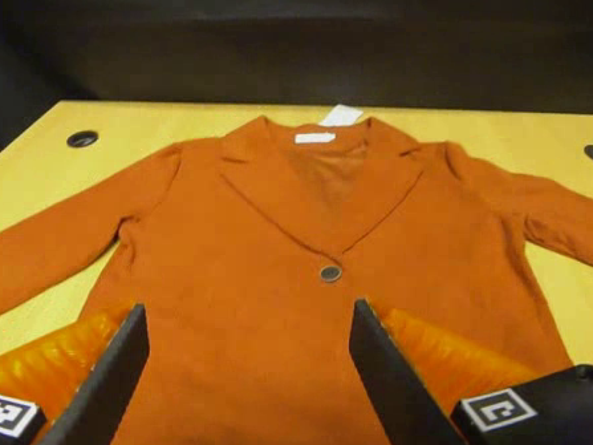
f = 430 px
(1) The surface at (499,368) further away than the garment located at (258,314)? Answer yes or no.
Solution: no
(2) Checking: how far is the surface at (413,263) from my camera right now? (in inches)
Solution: 15.9 inches
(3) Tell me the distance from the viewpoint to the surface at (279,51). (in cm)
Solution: 56.4 centimetres
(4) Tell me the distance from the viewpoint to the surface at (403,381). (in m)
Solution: 0.104 metres
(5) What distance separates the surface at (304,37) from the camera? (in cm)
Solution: 54.0 centimetres
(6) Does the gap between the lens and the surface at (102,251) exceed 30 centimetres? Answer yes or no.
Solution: yes
